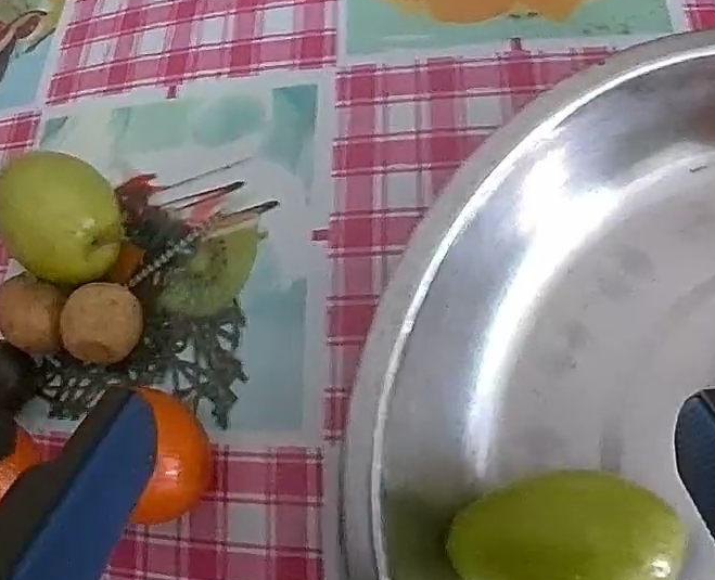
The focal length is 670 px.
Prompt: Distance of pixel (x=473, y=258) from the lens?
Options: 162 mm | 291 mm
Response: 162 mm

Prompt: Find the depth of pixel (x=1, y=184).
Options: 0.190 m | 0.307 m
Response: 0.190 m

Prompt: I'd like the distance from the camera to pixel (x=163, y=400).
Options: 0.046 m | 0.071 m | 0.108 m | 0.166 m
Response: 0.166 m

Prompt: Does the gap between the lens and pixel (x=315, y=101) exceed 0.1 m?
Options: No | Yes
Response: Yes

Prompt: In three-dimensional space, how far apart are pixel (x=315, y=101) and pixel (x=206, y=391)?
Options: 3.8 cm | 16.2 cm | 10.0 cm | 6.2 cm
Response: 10.0 cm

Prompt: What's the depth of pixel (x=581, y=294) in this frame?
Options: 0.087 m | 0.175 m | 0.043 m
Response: 0.175 m

